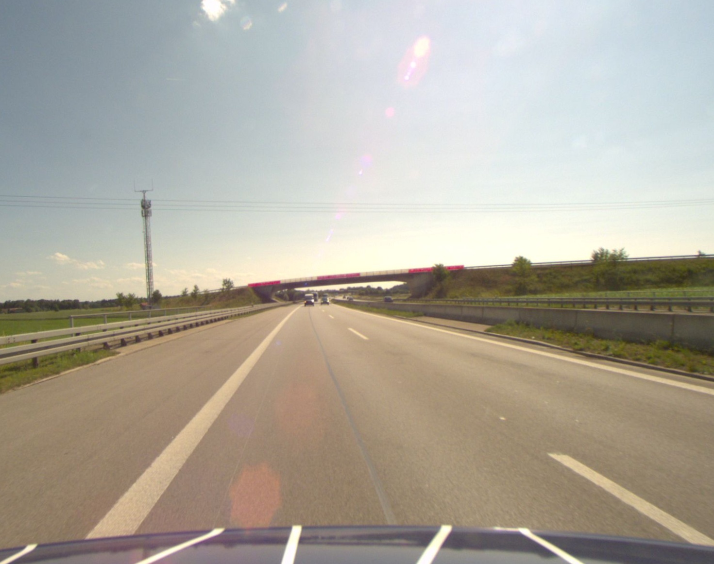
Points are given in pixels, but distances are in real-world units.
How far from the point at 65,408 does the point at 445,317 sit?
72.8 feet

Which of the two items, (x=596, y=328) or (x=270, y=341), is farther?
(x=270, y=341)

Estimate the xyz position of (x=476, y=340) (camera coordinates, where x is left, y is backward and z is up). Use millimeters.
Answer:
(-3989, -15797, -2020)

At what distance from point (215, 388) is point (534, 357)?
8028mm

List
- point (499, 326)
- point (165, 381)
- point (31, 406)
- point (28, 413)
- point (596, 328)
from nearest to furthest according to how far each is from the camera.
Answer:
point (28, 413), point (31, 406), point (165, 381), point (596, 328), point (499, 326)

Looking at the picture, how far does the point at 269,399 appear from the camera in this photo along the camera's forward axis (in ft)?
23.5

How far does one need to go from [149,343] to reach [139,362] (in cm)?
462

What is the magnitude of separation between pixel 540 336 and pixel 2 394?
1444cm

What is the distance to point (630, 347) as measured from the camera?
1179 cm

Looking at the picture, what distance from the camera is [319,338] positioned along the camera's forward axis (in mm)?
17524

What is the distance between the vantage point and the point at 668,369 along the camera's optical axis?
31.5 ft

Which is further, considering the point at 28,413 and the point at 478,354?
the point at 478,354

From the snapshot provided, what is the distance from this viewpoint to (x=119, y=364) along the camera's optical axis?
437 inches

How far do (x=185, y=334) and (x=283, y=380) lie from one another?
12.4 m

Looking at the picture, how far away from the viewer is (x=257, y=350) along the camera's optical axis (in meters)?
13.6

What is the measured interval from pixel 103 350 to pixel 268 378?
7.89 metres

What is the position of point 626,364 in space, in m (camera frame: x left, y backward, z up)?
(-5.79, -10.50, -1.82)

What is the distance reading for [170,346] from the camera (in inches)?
610

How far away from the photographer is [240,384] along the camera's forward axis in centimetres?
848

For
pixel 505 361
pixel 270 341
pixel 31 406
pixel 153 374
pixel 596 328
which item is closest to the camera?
pixel 31 406

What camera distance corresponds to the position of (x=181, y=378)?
9128mm

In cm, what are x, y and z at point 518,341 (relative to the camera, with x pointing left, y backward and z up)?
(-500, -1480, -190)

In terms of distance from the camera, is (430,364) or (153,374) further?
(430,364)
